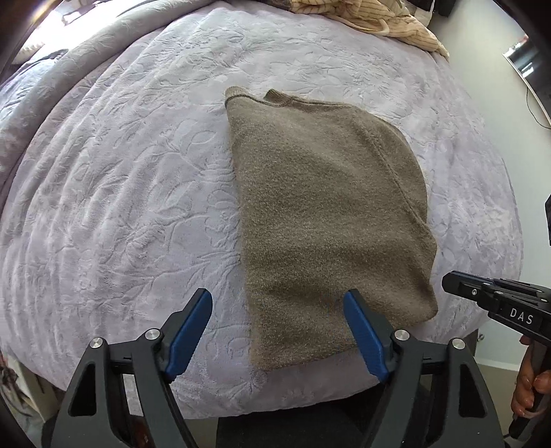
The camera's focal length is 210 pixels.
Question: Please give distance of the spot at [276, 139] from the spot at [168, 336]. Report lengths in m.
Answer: About 0.169 meters

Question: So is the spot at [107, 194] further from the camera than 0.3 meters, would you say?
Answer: No

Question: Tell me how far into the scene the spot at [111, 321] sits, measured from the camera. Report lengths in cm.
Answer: About 15.2 centimeters

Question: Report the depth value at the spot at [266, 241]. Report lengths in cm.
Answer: About 15.7 centimeters

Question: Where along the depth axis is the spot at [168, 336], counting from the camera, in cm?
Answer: About 7.0 centimeters

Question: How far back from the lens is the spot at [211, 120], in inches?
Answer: About 8.7 inches

